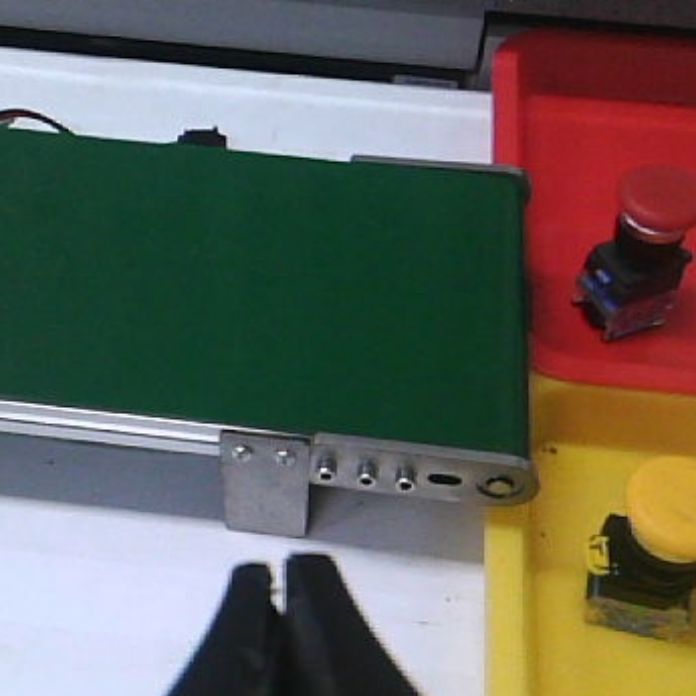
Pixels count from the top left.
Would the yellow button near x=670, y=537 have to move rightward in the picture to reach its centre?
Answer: No.
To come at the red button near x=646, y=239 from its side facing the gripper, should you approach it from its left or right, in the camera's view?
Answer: Left.
